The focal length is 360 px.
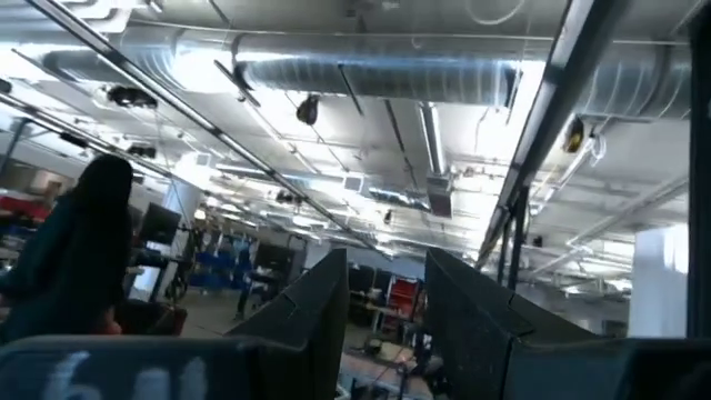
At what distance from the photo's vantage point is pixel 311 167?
424.0 cm

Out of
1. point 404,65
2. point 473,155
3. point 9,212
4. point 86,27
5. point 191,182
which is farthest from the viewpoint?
point 191,182

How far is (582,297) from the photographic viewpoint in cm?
408.4

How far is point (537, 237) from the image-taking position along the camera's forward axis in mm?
4222

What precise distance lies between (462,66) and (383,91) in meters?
0.469

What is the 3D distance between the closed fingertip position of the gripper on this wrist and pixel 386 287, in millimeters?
4219

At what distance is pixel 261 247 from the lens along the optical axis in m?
4.518

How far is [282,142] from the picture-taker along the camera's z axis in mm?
3830

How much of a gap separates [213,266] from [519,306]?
189.11 inches

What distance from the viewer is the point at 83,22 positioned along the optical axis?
7.098 ft

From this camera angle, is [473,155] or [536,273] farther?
[536,273]

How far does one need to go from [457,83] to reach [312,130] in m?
1.839

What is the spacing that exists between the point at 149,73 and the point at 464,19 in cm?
216.2

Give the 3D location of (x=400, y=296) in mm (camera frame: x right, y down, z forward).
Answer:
(483, 1056, 4099)

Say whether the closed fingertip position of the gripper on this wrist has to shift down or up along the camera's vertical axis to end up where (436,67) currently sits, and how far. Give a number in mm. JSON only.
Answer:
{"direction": "up", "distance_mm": 726}

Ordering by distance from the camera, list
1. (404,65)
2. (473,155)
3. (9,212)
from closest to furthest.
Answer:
(404,65)
(473,155)
(9,212)

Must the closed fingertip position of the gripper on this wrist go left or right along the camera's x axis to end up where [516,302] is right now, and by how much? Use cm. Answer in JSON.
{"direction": "right", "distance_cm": 2.1}

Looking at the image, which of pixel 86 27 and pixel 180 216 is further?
pixel 180 216

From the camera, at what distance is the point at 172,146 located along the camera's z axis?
453.9cm

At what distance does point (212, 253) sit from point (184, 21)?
2.916 metres

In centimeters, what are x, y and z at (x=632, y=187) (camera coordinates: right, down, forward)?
(223.5, -13.2, 289.5)

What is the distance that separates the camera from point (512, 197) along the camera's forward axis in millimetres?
2647

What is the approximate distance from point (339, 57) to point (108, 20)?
147.2 centimetres

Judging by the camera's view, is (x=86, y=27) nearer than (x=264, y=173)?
Yes

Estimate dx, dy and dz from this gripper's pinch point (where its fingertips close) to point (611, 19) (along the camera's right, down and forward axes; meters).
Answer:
(0.770, -0.585, 0.984)

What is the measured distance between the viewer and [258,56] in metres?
2.137

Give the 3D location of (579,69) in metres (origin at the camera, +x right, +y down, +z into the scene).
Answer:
(0.816, -0.494, 1.313)
